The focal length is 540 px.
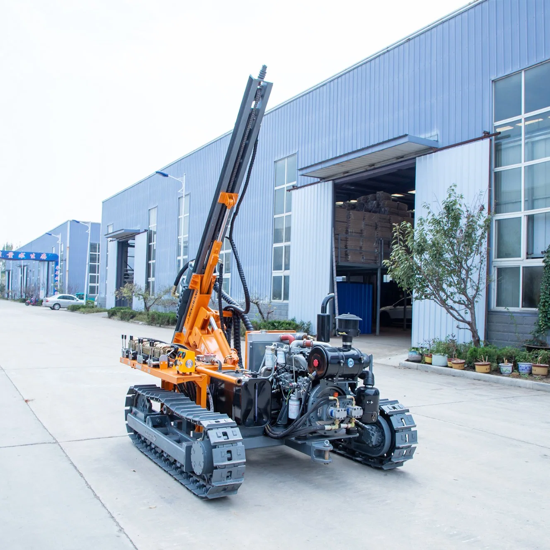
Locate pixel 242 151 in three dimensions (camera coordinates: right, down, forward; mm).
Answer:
(-353, -1348, 5859)

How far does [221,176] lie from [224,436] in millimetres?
2791

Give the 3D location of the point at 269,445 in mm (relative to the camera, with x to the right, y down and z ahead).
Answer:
(-57, 1687, 5316)

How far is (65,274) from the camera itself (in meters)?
67.4

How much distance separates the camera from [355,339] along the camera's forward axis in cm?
2005

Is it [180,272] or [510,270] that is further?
[510,270]

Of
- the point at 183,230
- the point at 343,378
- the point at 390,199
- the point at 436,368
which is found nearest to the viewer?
the point at 343,378

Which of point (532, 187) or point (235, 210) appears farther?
point (532, 187)

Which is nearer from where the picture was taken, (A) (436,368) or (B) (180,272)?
(B) (180,272)

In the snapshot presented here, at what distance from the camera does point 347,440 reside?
235 inches

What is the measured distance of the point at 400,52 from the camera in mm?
17656

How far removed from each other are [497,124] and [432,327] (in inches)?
228

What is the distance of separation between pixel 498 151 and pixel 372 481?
1178cm

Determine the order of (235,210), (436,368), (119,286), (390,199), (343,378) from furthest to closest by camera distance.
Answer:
(119,286), (390,199), (436,368), (235,210), (343,378)

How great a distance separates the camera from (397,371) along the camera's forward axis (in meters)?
13.3

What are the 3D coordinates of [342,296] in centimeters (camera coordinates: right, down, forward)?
(291, 93, 2312)

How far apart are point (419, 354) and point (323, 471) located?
970 centimetres

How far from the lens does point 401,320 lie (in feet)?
95.9

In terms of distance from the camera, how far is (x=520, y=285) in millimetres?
13602

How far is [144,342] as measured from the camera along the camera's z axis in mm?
6676

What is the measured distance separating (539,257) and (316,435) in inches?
410

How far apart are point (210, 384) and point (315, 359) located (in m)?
1.49

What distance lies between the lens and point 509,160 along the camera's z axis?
14.2 m
